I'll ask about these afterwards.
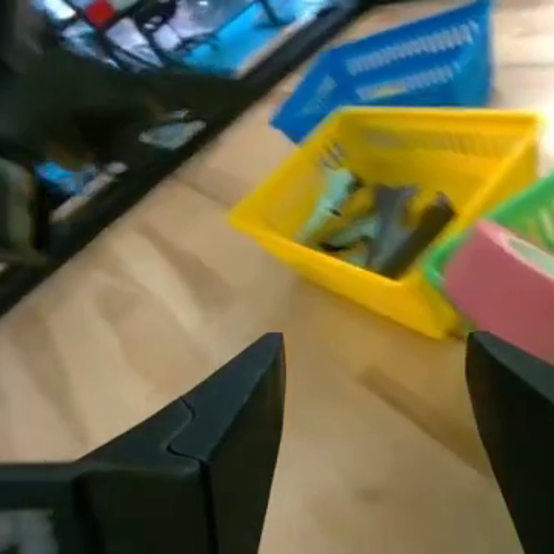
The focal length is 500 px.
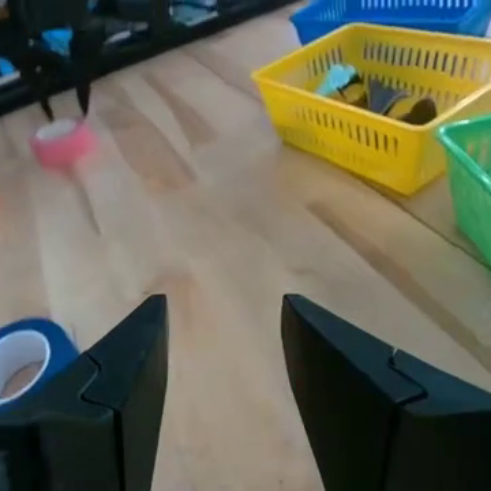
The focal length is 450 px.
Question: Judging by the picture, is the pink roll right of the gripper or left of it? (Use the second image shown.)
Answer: left

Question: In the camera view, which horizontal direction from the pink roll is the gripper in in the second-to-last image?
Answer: left

